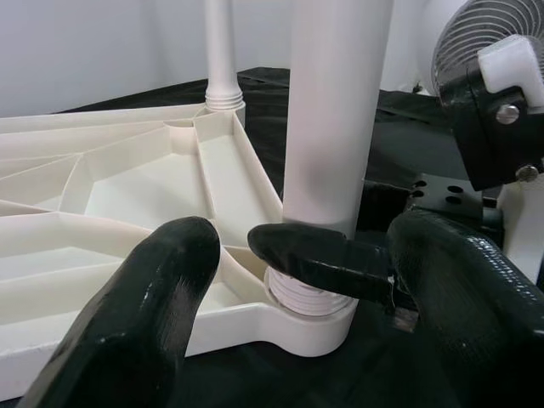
Operator: How far does the point at (189, 291) sit from the point at (527, 291)?
A) 66 millimeters B) 139 millimeters
Robot: A
Operator: How far does the point at (355, 357) sit from the point at (432, 292)?
A) 168 millimeters B) 271 millimeters C) 65 millimeters D) 105 millimeters
Robot: D
Operator: How far does the point at (198, 280) sit from the point at (62, 94)?
A) 1080 millimeters B) 551 millimeters
Robot: B
Operator: What's the depth to the point at (189, 291)?
A) 76 millimeters B) 44 millimeters C) 25 millimeters D) 15 millimeters
Robot: A
Operator: Give the depth of the point at (432, 292) relative to the camera.
A) 129 millimeters B) 47 millimeters C) 78 millimeters D) 214 millimeters
Robot: C
